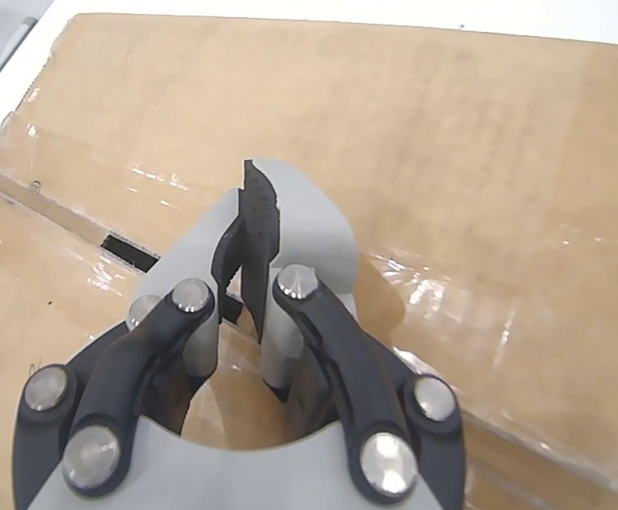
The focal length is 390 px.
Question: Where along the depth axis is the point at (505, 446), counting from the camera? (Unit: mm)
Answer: Estimated at 105 millimeters.

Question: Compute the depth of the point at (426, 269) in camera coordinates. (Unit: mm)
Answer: I'd estimate 118 millimeters.

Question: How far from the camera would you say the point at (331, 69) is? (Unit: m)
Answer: Somewhere near 0.144 meters.

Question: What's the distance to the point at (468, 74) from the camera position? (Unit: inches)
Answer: That's 5.1 inches.

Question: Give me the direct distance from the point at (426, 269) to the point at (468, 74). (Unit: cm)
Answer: 6.7 centimeters

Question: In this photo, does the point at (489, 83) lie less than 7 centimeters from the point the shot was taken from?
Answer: no

